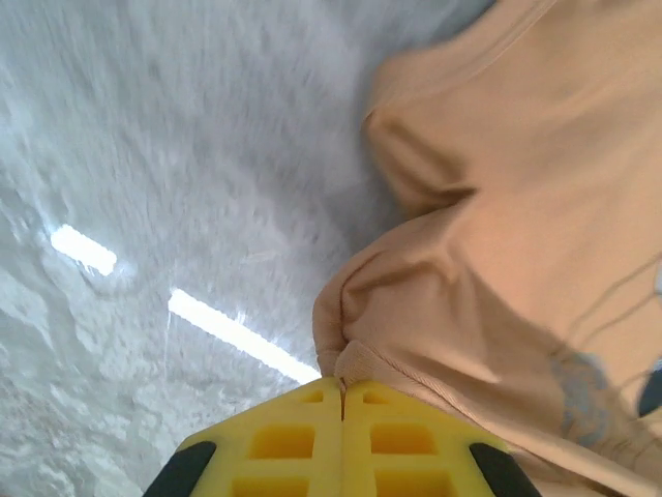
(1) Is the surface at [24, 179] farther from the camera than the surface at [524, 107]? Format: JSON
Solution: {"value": false}
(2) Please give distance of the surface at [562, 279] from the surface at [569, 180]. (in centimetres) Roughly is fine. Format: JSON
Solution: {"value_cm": 4}
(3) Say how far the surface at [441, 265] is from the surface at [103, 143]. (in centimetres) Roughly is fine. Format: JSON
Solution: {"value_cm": 11}
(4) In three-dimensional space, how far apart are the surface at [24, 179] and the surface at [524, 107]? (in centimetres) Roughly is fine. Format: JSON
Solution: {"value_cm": 16}
